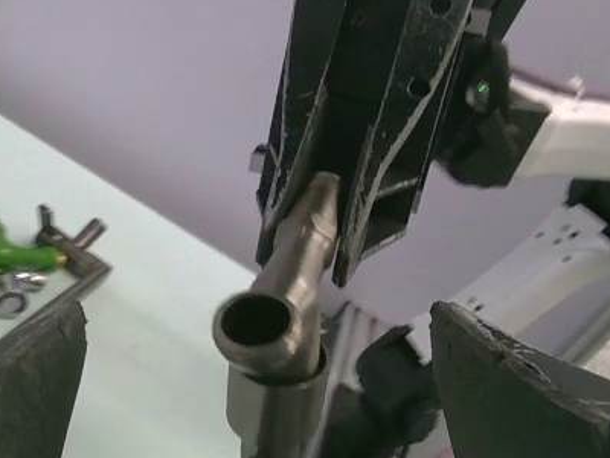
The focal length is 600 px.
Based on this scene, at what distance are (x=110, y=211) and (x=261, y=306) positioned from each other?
2.261 ft

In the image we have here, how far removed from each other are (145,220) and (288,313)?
70.7 cm

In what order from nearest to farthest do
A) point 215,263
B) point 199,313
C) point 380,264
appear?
point 199,313
point 215,263
point 380,264

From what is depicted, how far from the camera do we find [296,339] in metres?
0.131

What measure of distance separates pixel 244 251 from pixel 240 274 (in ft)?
0.273

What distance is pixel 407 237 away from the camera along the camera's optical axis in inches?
34.02

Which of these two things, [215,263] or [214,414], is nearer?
[214,414]

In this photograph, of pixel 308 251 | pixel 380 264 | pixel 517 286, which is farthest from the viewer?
pixel 380 264

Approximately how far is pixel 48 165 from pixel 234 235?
0.282 metres

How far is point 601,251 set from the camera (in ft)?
1.697

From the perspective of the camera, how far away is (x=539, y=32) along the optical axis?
0.736 m

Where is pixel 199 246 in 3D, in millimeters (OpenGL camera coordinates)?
(-149, -25, -823)

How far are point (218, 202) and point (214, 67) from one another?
0.193m

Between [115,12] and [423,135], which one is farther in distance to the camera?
[115,12]

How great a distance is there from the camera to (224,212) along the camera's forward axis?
88.7 cm

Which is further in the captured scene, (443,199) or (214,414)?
(443,199)

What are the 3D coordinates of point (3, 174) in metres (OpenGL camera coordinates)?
(-0.373, 0.067, -0.712)

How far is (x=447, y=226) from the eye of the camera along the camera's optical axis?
84.7 centimetres

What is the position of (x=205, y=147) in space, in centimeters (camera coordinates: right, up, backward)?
(-14.6, 11.8, -86.0)

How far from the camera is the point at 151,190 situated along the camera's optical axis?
2.943ft

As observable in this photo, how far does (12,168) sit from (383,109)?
0.649 metres

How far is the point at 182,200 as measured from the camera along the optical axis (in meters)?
0.893

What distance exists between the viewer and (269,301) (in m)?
0.133
